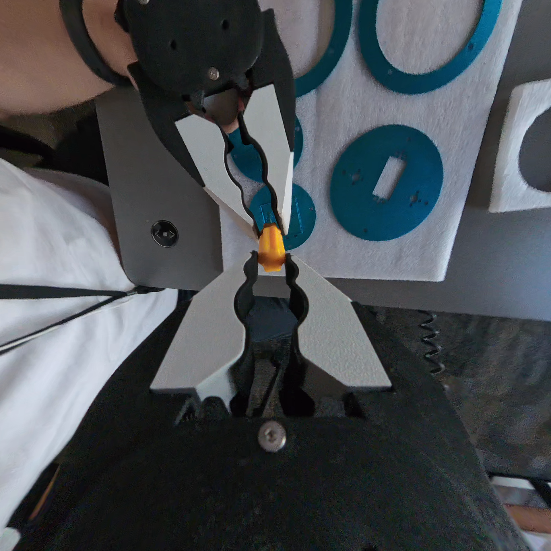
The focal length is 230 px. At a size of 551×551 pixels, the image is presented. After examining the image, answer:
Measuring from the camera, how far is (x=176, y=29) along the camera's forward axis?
12.4 centimetres

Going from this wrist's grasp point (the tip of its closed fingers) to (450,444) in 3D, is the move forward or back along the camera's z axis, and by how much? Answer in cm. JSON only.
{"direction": "back", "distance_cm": 10.1}

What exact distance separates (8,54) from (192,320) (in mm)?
318

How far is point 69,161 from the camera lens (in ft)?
1.31

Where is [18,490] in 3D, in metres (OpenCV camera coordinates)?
(-0.221, 0.184, 0.199)

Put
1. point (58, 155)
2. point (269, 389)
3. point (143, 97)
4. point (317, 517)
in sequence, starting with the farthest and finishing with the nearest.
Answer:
point (269, 389) → point (58, 155) → point (143, 97) → point (317, 517)

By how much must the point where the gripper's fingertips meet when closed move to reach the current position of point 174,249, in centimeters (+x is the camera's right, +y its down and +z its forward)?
(-13.1, -2.1, 15.1)

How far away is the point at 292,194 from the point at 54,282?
0.895ft

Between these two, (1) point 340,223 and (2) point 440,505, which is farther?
(1) point 340,223

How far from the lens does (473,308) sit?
0.31m

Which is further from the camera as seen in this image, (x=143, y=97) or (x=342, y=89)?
(x=342, y=89)

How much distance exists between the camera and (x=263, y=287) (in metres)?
0.32

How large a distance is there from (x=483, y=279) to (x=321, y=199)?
23.1 cm

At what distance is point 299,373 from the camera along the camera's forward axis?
0.07 m

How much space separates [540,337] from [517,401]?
15.22 inches

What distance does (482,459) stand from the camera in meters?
1.34

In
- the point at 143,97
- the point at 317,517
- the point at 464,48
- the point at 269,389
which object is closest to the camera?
the point at 317,517

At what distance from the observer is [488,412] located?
4.033 feet

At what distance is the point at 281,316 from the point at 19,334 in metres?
0.39

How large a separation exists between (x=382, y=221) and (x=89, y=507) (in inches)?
11.76

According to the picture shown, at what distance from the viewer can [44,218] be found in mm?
251

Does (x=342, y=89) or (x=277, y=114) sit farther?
(x=342, y=89)

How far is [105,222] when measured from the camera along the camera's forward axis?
1.021 feet

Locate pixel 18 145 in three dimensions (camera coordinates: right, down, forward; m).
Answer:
(-0.537, -0.272, 0.484)

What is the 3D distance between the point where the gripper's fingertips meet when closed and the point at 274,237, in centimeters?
1.8

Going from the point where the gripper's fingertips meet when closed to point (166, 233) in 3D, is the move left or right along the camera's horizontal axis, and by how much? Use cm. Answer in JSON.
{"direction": "left", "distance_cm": 13.8}

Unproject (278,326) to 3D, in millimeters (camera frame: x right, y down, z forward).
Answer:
(6, 113, 511)
